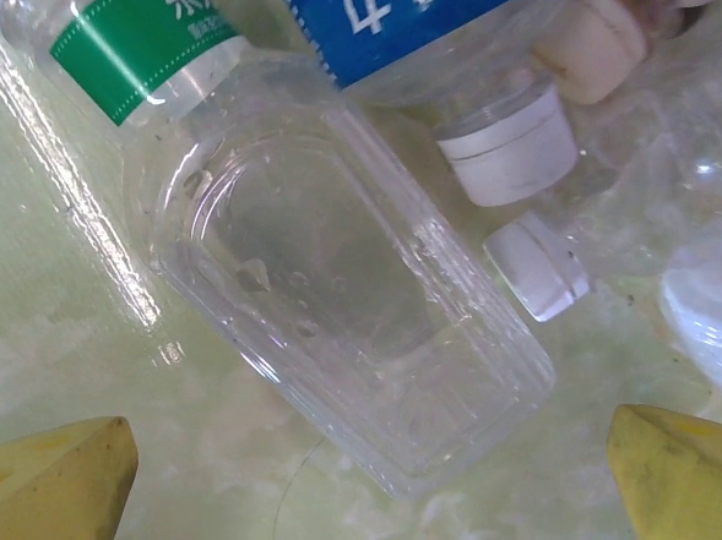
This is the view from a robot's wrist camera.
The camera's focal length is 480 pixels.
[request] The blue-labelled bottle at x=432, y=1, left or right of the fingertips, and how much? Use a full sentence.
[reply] In the left-right direction, the blue-labelled bottle at x=432, y=1 is displaced from the claw by 1 centimetre right.
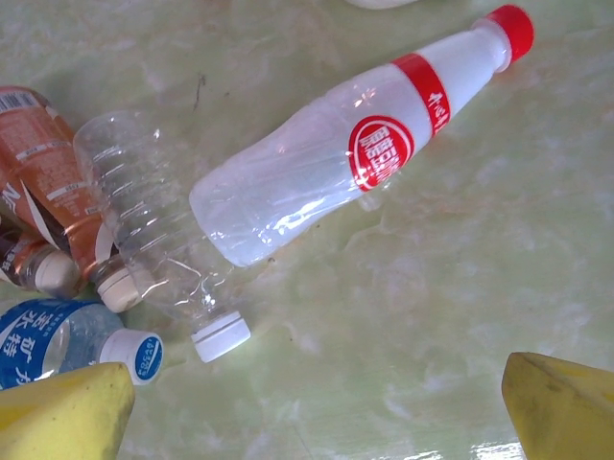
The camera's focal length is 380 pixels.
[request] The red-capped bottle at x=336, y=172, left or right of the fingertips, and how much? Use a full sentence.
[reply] In the left-right direction, the red-capped bottle at x=336, y=172 is displaced from the claw by 1 centimetre right.
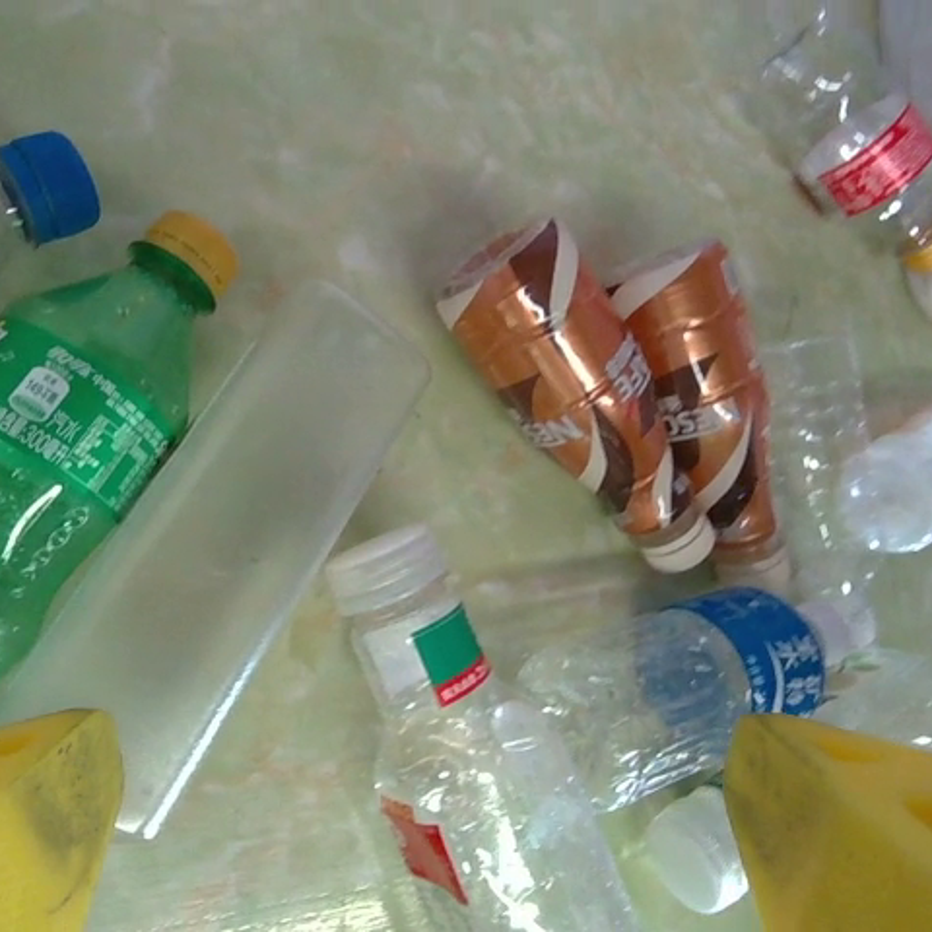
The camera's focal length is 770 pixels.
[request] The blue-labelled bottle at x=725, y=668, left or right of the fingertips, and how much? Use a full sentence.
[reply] In the left-right direction, the blue-labelled bottle at x=725, y=668 is displaced from the claw by 12 centimetres right.
